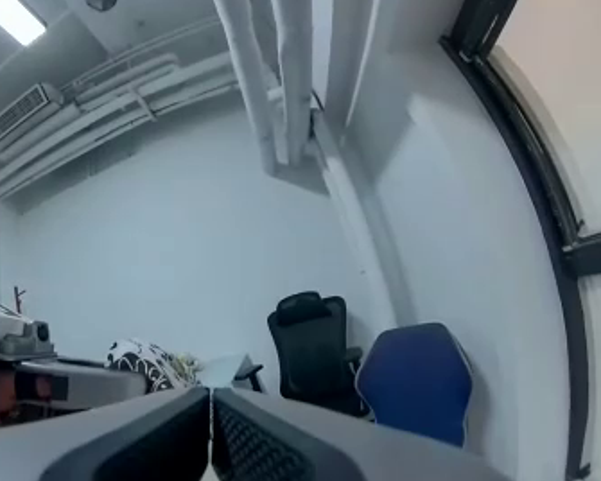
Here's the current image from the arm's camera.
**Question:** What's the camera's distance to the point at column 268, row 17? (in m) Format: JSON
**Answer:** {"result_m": 1.59}

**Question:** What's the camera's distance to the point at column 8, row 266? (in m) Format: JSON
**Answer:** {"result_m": 1.55}

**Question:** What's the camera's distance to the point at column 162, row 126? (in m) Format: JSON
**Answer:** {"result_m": 1.86}

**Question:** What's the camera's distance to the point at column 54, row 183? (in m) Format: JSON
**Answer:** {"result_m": 1.76}

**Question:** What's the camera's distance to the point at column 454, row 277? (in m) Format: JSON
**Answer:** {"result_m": 1.00}

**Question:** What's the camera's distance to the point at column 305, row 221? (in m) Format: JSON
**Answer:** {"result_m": 1.79}

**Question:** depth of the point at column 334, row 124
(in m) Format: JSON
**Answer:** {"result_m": 1.58}

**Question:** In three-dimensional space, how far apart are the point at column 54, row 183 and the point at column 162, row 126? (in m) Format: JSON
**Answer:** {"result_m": 1.19}

